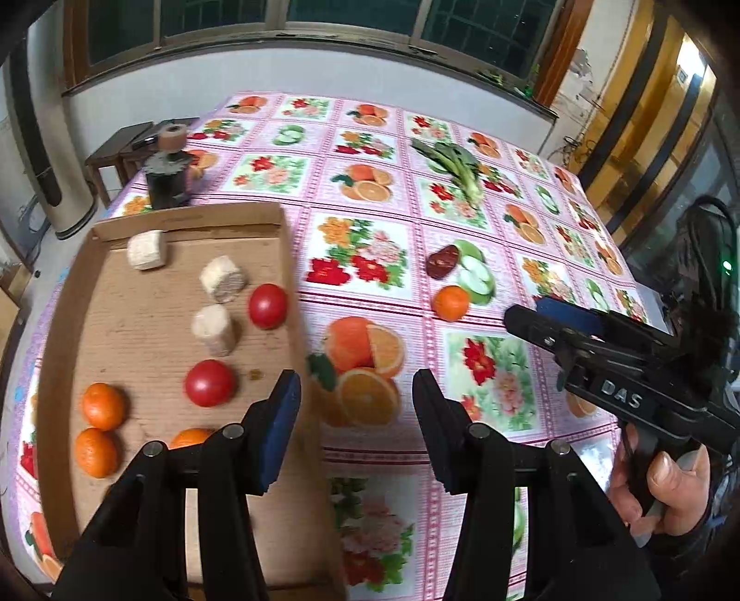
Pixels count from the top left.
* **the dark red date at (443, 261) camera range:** 9.9 in
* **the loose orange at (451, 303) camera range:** 9.0 in
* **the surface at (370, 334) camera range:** 8.9 in
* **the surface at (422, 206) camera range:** 13.0 in
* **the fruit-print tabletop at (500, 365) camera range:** 9.0 in
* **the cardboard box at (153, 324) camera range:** 7.3 in
